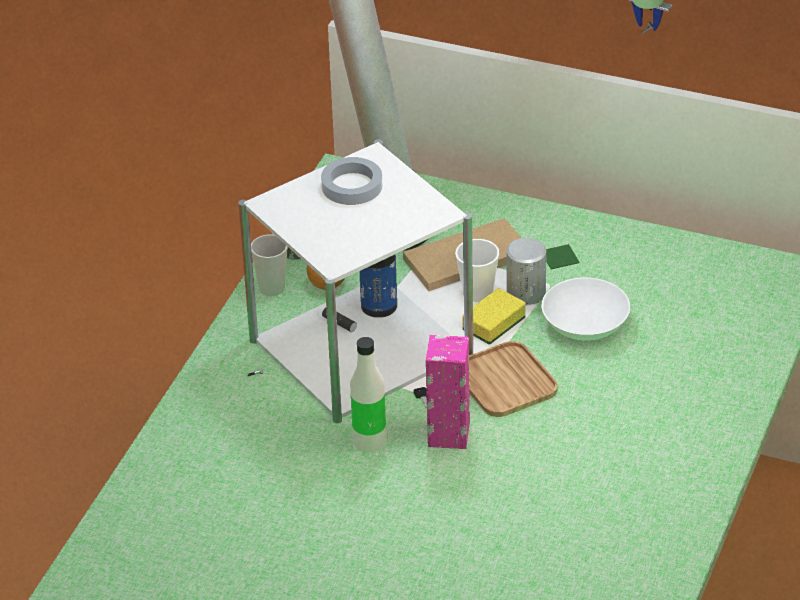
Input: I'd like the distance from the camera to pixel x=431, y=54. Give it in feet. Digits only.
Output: 17.4
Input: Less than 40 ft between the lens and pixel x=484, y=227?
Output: Yes.
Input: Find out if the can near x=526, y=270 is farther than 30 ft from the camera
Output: No.
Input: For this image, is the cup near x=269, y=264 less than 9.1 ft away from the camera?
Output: No.
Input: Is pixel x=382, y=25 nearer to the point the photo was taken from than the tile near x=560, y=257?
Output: No.
